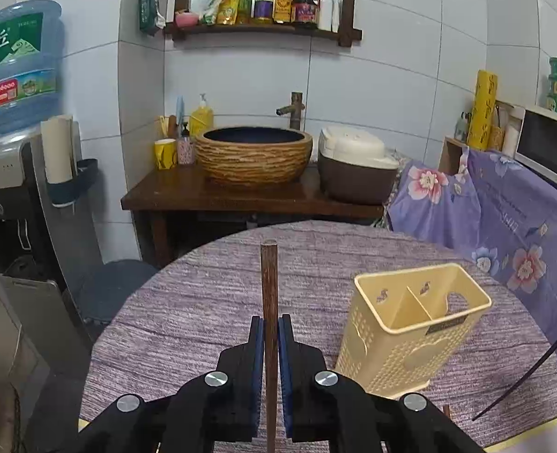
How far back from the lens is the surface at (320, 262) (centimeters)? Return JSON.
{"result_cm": 53.8}
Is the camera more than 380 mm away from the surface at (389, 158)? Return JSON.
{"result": true}
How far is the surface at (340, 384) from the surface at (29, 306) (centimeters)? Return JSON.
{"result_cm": 107.1}
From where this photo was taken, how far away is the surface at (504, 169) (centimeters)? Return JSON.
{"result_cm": 79.5}
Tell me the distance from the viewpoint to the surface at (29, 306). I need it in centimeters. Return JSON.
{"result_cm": 66.3}
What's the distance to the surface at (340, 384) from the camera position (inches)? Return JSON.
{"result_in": 2.7}
